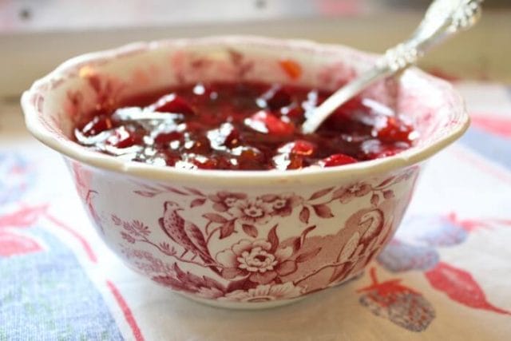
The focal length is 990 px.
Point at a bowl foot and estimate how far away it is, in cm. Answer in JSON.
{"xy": [243, 303], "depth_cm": 36.6}
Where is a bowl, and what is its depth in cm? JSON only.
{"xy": [242, 206], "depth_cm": 32.6}
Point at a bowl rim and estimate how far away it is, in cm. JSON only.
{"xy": [228, 176], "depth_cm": 31.5}
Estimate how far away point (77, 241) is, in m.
0.426
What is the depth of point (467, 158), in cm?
51.6
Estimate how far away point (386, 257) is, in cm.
41.6
